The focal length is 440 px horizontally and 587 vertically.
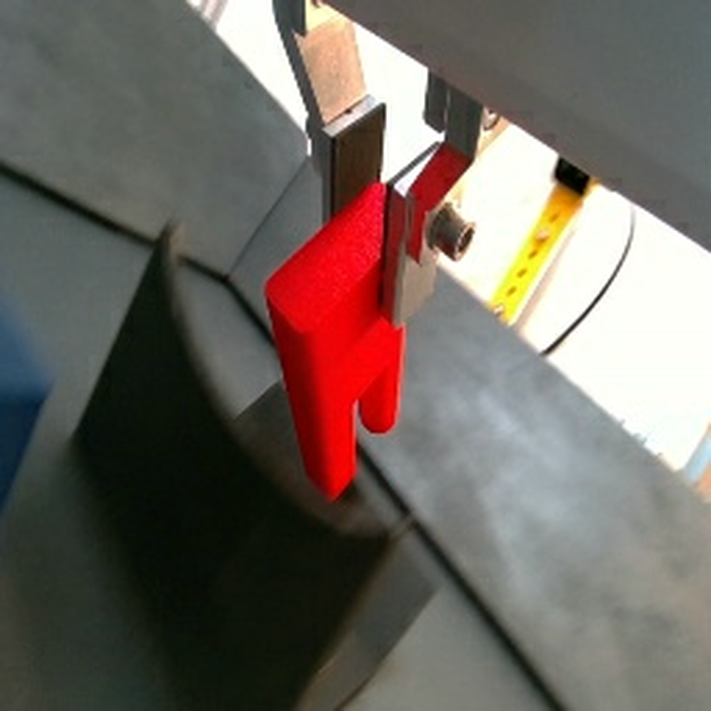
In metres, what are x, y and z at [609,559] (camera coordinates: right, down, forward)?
(0.195, 0.112, 0.319)

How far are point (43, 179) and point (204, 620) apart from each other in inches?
11.67

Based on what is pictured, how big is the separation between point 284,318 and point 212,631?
7.2cm

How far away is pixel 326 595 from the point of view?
0.359ft

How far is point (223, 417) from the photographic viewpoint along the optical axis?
0.13m

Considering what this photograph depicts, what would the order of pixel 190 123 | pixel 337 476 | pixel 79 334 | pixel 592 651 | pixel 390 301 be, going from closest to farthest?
pixel 390 301, pixel 337 476, pixel 79 334, pixel 592 651, pixel 190 123

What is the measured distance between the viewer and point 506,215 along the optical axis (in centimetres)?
56.2

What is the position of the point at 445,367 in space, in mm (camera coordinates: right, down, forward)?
(93, 7, 410)

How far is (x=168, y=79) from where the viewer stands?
40.9cm

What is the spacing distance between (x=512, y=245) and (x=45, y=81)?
1.629ft

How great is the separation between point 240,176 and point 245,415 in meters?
0.31

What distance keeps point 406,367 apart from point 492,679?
0.678 ft

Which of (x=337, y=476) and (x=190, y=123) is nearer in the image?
(x=337, y=476)

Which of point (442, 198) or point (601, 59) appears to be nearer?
point (601, 59)

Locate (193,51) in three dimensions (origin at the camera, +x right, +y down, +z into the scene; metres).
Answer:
(-0.157, -0.235, 0.439)

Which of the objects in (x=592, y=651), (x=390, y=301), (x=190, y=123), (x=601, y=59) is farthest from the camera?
(x=190, y=123)

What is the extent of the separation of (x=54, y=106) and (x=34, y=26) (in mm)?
42

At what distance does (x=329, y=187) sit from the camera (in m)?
0.13

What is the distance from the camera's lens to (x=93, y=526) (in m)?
0.15

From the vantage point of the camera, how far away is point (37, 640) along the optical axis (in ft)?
0.37

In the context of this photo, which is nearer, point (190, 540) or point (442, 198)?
point (442, 198)

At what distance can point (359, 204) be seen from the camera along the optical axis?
5.42 inches

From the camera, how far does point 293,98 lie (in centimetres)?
76.2
